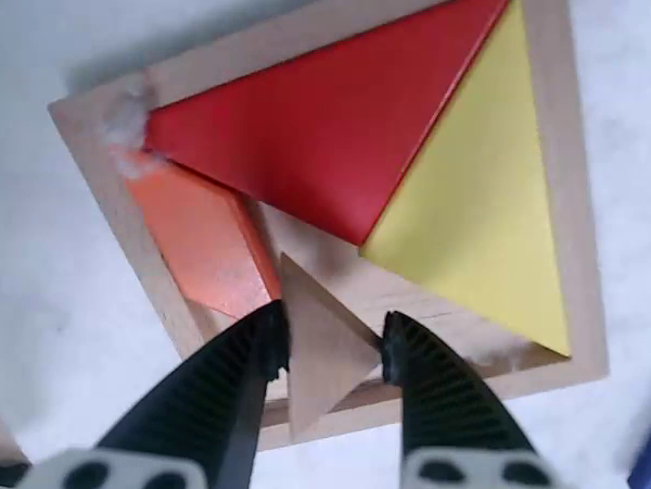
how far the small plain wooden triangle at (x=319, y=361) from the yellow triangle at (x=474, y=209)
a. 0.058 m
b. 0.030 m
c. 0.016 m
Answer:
a.
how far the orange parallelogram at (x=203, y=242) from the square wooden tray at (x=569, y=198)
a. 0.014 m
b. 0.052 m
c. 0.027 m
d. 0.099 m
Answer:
d.
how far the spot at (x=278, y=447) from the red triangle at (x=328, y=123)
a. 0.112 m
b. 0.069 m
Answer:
a.
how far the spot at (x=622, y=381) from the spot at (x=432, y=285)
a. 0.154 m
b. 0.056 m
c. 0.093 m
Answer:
c.
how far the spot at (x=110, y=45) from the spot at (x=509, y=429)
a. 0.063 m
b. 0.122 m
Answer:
b.
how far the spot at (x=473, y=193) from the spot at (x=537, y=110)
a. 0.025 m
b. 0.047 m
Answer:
a.
